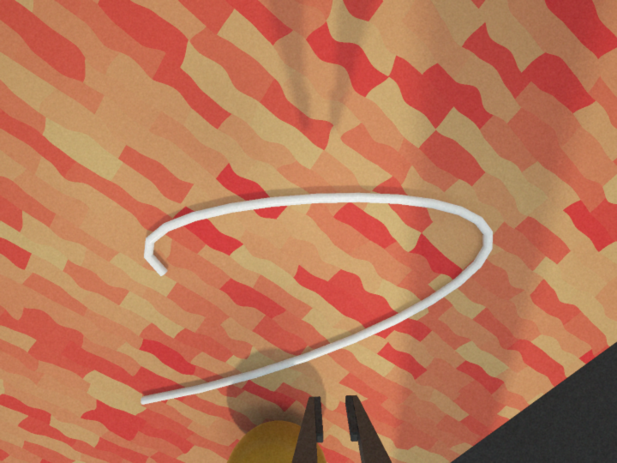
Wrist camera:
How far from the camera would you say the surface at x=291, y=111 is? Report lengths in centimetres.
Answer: About 15.9 centimetres from the camera.
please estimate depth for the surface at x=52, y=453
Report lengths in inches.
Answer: The depth is 9.6 inches.
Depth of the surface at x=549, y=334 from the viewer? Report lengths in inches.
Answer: The surface at x=549, y=334 sits about 8.4 inches away.
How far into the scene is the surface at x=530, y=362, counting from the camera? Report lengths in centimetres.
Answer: 22.1 centimetres.
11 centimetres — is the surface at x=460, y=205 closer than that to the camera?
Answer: No.
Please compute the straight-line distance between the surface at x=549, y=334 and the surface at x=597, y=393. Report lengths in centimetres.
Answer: roughly 39.3 centimetres
